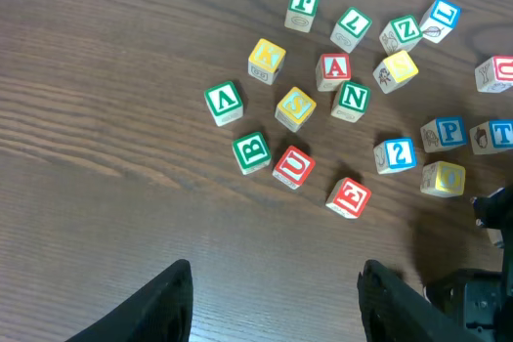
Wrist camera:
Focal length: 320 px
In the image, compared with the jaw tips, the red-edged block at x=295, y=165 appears higher.
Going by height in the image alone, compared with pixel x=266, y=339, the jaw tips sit higher.
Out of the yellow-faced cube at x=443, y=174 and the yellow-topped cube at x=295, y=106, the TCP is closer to the yellow-topped cube.
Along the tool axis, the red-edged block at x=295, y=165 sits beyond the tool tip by 21 cm.
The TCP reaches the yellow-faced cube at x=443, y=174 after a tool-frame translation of 17 cm to the right, 7 cm down and 21 cm forward.
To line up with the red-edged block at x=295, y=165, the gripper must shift right.
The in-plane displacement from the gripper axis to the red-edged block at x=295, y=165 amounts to 2 cm to the right and 6 cm down.
